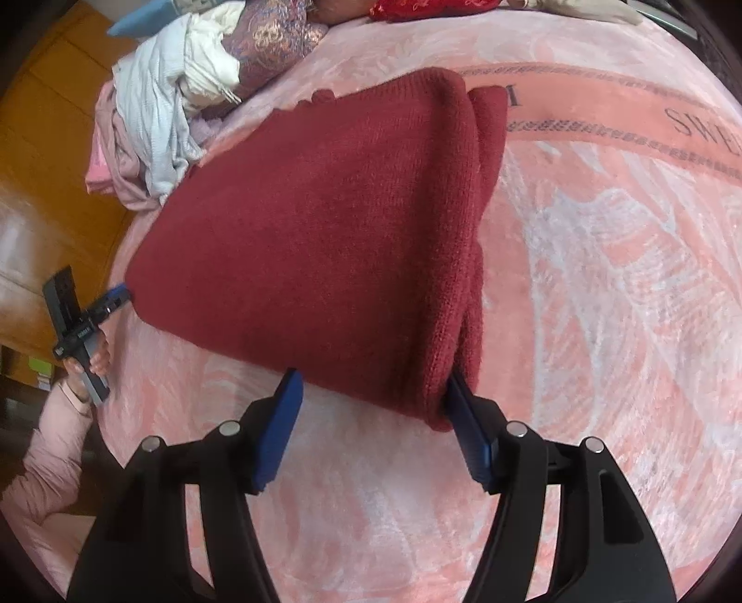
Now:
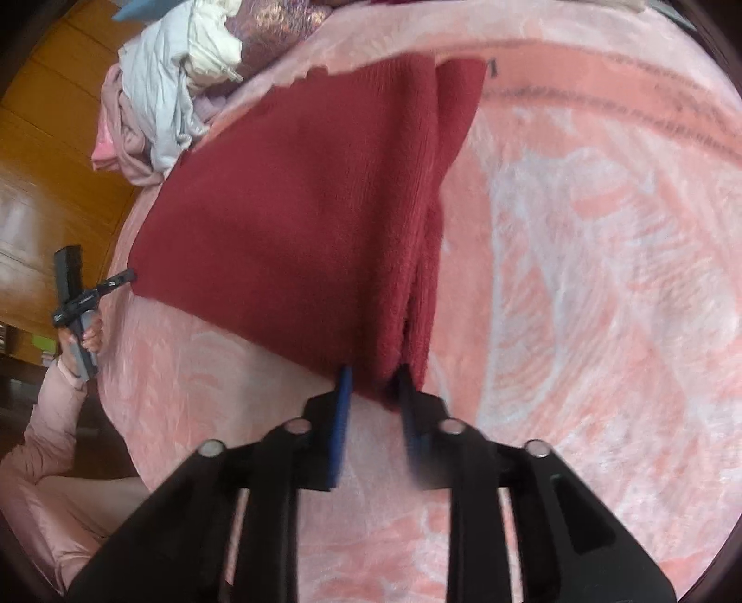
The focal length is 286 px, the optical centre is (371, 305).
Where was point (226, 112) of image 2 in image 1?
[223, 135]
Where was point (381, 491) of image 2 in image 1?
[427, 543]
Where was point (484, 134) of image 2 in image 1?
[514, 174]
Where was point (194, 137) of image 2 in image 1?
[190, 161]
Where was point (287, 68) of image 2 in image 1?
[288, 90]
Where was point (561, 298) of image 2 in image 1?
[598, 348]
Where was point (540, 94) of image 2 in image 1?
[562, 127]
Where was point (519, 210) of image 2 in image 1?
[556, 259]
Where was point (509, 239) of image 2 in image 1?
[549, 290]
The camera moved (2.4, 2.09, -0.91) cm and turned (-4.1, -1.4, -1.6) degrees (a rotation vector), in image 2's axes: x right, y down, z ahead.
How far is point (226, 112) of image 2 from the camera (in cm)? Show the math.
Same point in image 1: (223, 135)
Lens distortion: too large to triangulate
Depth by eye ≈ 43.8 cm
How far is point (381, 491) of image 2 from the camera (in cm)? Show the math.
Same point in image 1: (427, 543)
Lens distortion: too large to triangulate
Depth by eye ≈ 12.9 cm
